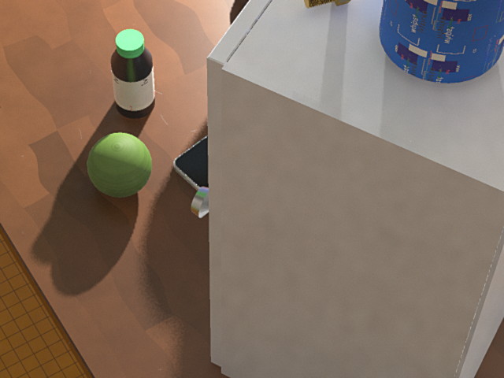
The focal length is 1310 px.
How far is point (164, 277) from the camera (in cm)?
136.7
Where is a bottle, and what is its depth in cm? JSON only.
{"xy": [132, 75], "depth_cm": 142.1}
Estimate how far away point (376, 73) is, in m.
0.915
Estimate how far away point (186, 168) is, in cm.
143.6
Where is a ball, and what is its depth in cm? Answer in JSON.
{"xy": [119, 164], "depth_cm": 137.0}
